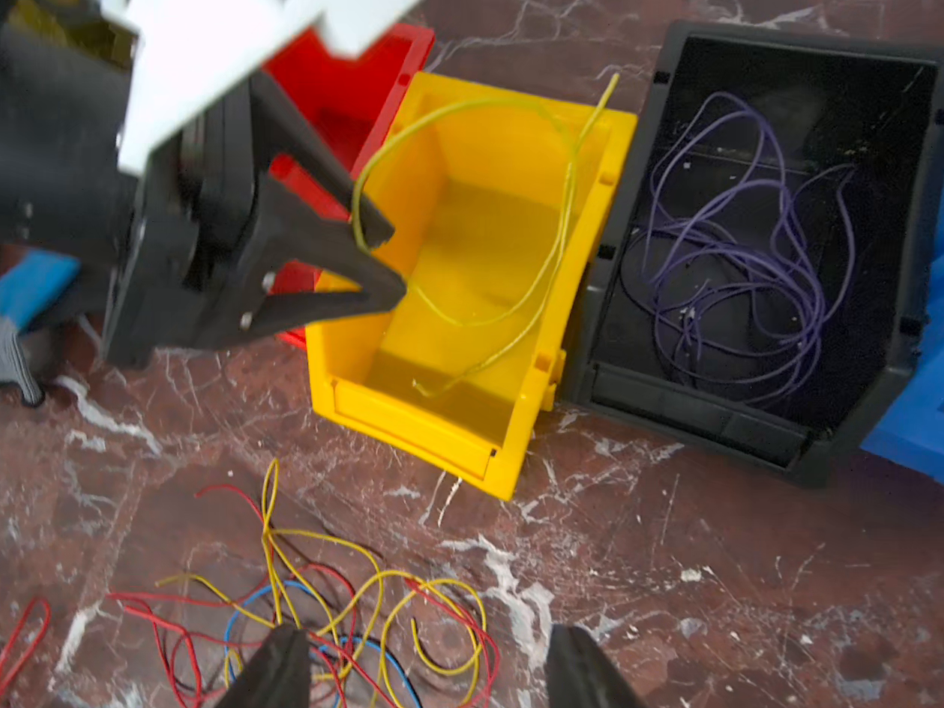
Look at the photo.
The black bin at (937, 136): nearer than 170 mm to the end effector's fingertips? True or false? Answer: false
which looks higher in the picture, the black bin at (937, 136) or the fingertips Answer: the black bin at (937, 136)
